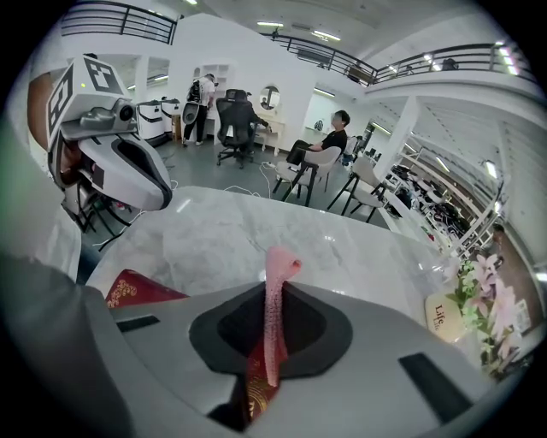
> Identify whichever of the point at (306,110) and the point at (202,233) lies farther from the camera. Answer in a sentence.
As for the point at (306,110) and the point at (202,233), the farther away is the point at (306,110).
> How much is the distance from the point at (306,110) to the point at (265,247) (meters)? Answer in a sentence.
The direct distance between the point at (306,110) and the point at (265,247) works out to 3.527 metres.
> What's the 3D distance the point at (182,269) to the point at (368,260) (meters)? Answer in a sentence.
In the real scene, the point at (182,269) and the point at (368,260) are separated by 0.323 metres, point to point.
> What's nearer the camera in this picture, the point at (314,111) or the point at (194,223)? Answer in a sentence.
Measured from the camera, the closer of the point at (314,111) and the point at (194,223) is the point at (194,223).
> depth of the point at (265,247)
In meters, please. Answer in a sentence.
From the lens, the point at (265,247) is about 0.197 metres away.
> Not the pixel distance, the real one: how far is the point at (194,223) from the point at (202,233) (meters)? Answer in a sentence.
The distance from the point at (194,223) to the point at (202,233) is 0.028 metres.
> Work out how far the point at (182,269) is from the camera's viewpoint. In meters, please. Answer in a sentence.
The point at (182,269) sits 0.141 metres from the camera.
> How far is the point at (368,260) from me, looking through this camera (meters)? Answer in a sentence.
The point at (368,260) appears at a camera distance of 0.223 metres.
